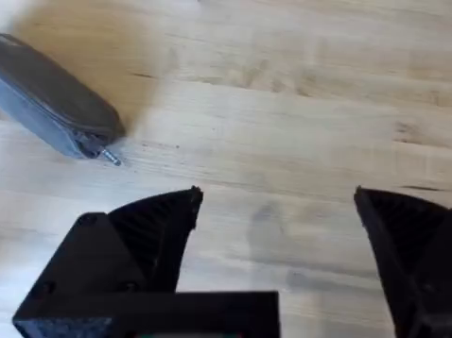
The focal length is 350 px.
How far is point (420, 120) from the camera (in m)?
0.462
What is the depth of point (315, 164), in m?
0.455
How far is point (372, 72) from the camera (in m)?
0.474
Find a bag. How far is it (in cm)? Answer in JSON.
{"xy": [44, 94], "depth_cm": 38.8}
